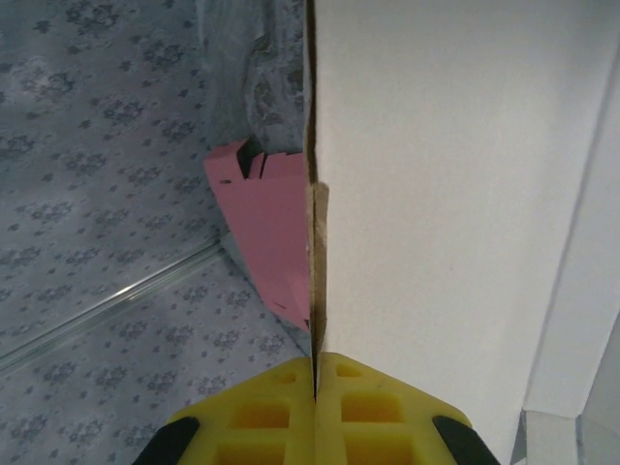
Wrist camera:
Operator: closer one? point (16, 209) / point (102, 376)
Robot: Point (16, 209) is nearer.
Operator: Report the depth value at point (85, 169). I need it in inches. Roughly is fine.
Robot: Close to 20 in.
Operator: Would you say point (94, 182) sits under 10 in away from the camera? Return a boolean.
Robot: false
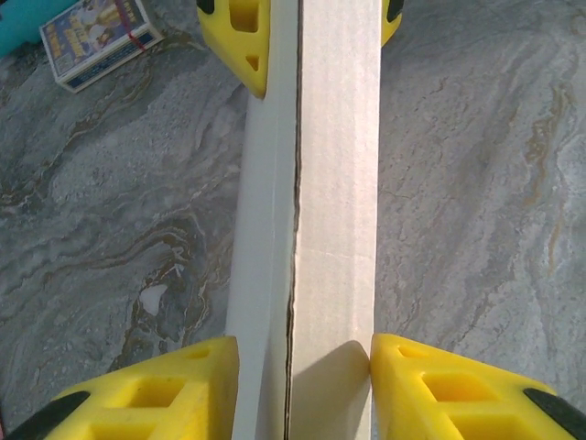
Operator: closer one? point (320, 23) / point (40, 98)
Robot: Point (320, 23) is nearer.
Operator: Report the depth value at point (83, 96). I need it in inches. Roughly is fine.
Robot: Close to 11 in.
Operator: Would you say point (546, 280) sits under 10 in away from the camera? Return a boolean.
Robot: true
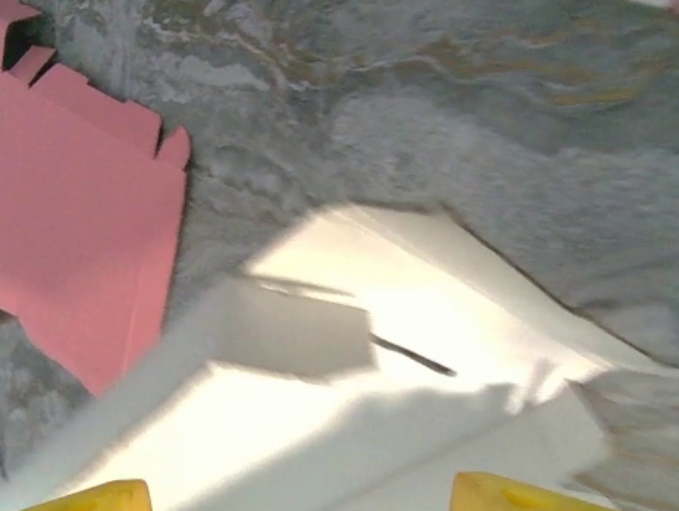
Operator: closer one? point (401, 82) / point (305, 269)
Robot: Point (305, 269) is nearer.
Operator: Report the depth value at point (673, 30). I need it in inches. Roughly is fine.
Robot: Close to 7 in.
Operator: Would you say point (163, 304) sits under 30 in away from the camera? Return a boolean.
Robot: true
